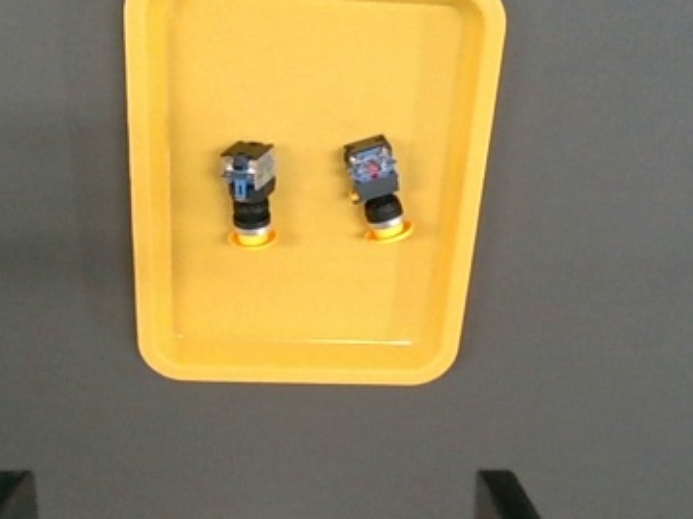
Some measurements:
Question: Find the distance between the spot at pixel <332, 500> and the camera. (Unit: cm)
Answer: Roughly 72.6 cm.

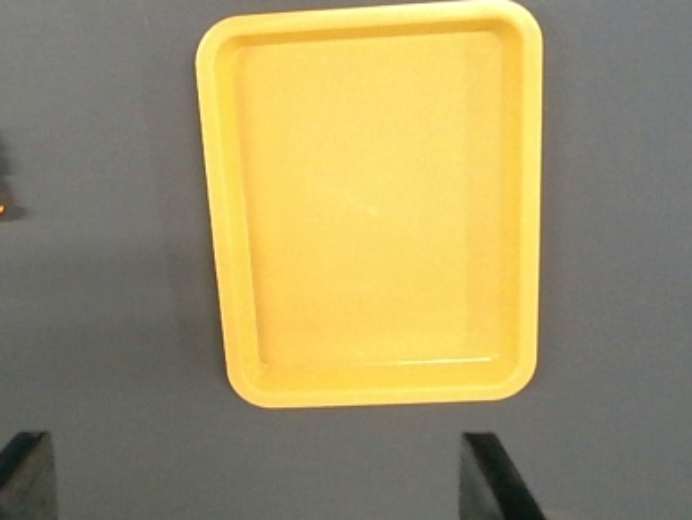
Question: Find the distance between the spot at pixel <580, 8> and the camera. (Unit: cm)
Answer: Roughly 54.2 cm.

